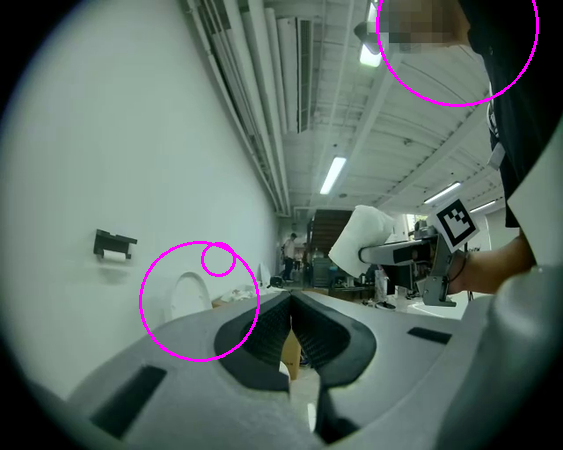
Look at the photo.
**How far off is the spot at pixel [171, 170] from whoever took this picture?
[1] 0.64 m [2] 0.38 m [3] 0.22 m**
1

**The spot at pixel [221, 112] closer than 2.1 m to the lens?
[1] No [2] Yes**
2

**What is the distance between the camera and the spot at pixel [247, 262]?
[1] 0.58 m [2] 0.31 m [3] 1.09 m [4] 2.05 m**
4

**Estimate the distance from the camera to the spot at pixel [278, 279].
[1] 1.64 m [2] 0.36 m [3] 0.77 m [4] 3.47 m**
4

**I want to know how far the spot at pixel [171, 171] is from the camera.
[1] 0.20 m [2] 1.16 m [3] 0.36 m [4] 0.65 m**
4

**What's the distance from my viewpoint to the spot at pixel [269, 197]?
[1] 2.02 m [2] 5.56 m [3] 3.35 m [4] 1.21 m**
3

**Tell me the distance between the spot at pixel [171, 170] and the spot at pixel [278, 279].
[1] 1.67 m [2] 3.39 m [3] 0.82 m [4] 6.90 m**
2

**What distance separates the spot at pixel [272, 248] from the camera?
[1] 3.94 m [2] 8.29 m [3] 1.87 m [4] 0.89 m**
1

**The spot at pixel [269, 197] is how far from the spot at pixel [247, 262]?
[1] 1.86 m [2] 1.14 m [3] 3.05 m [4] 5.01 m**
1

